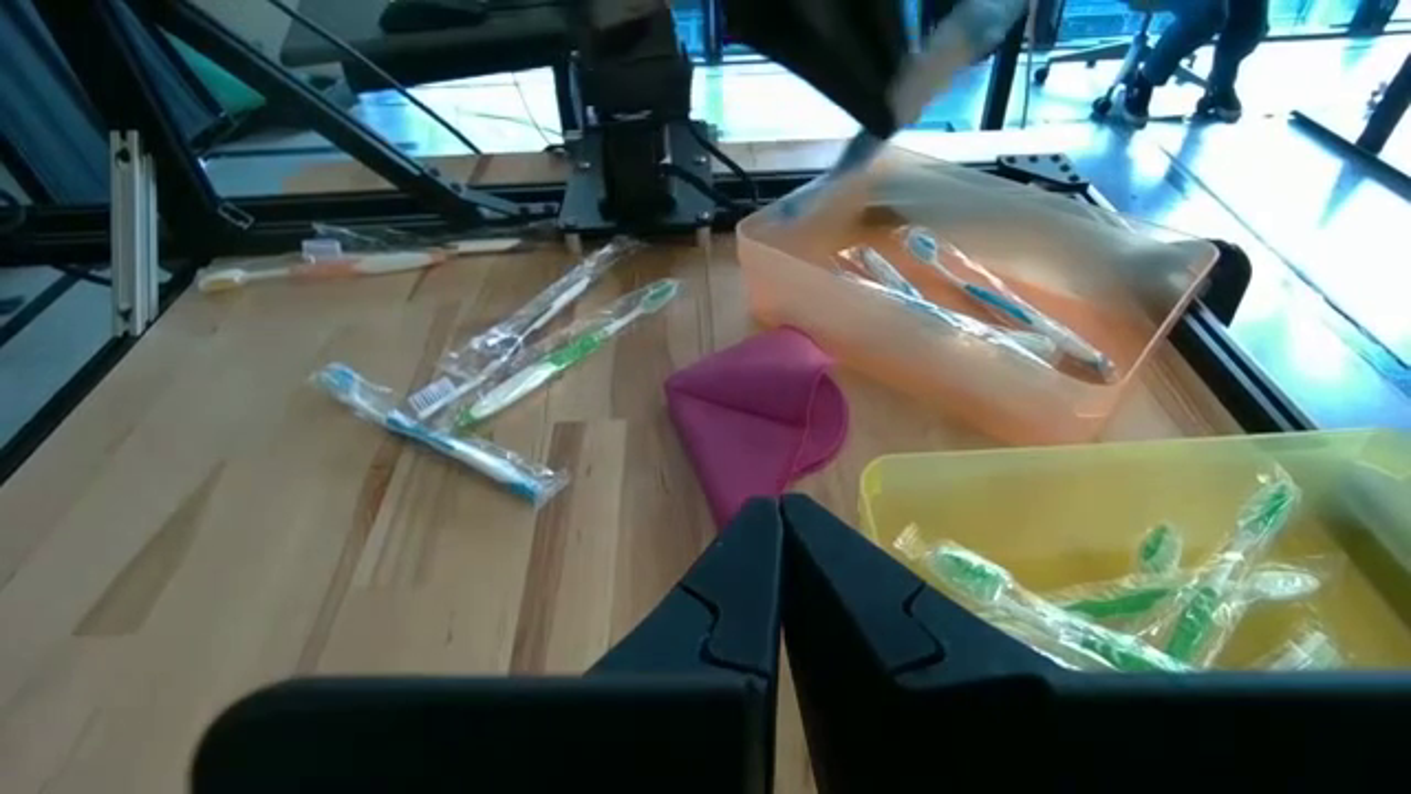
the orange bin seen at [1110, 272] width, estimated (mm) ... 275
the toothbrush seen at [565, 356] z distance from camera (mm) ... 478
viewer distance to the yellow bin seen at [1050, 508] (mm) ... 327
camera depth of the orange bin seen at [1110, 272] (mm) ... 475
